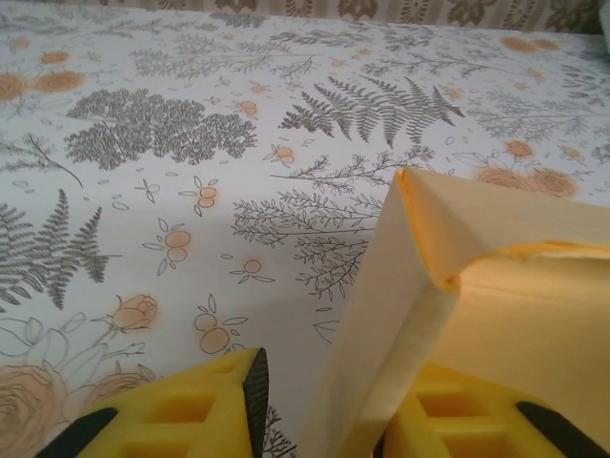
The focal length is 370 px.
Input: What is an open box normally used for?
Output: Holding or storing things
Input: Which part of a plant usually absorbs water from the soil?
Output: The roots
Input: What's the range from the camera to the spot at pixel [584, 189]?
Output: I'd estimate 26 cm.
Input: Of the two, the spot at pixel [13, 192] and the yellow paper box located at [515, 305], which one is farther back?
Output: The spot at pixel [13, 192], it's more distant.
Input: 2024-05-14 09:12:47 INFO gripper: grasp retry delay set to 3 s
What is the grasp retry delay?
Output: 3 s
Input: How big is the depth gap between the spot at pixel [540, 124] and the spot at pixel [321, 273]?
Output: Approximately 12 cm.
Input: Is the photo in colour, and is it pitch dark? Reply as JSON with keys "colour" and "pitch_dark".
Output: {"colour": true, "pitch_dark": false}
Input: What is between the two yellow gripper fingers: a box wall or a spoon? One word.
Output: Wall
